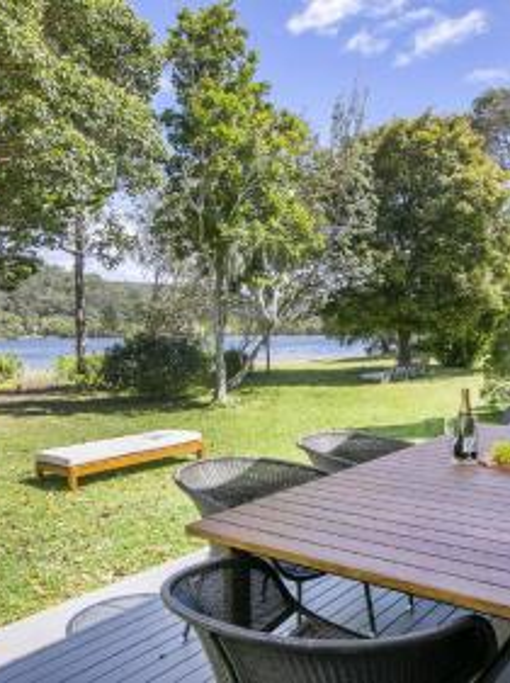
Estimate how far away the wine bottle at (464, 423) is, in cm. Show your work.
Edge pixels: (465, 387), (465, 460)
Actual size ≈ 35.8 cm
Size in the image = 460 - 387 = 73 px
Focal length ≈ 660 px
Depth = focal length · actual size / size in the image = 660 · 35.8 / 73 = 323.7 cm
